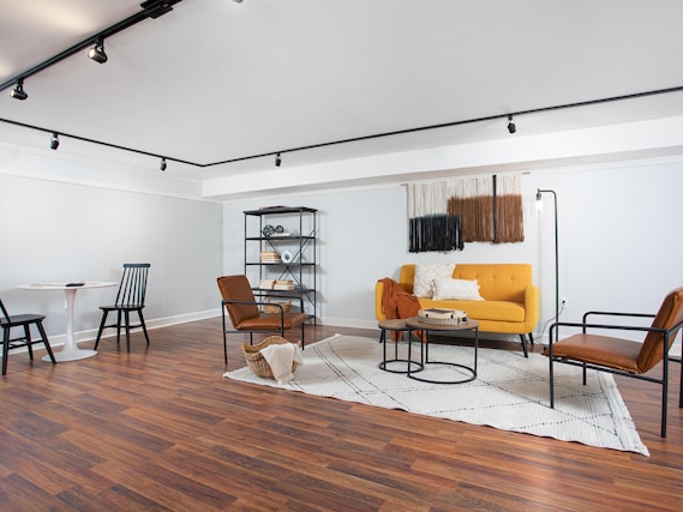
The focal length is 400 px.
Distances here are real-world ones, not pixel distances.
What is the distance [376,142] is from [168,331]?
157 inches

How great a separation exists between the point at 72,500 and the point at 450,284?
411cm

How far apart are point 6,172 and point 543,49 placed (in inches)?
217

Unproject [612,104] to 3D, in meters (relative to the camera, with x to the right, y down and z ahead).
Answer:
(2.47, -1.38, 3.69)

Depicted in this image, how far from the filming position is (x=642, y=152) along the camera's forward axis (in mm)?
4287

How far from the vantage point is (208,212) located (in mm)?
7134

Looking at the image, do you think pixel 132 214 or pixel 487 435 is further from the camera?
pixel 132 214

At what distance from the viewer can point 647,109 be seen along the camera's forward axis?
151 inches

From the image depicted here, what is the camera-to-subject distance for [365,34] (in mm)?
2454

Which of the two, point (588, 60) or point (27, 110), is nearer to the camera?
point (588, 60)

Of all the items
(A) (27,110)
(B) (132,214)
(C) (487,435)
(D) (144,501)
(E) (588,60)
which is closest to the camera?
(D) (144,501)

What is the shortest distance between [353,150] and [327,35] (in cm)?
268

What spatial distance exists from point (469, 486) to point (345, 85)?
2.84 m

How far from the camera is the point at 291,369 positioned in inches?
137

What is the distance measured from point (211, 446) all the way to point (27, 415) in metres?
1.50

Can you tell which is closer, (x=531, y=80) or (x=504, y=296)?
(x=531, y=80)

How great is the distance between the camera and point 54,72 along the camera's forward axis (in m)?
2.85

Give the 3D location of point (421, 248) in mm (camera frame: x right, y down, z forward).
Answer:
(1134, -103, 5641)

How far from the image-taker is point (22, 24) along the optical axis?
7.37 feet

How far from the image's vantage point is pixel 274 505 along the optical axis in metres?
1.70

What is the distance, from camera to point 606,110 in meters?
3.85

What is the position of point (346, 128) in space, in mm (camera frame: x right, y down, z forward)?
(49, -1369, 4261)

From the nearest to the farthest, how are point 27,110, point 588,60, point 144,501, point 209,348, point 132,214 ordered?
1. point 144,501
2. point 588,60
3. point 27,110
4. point 209,348
5. point 132,214
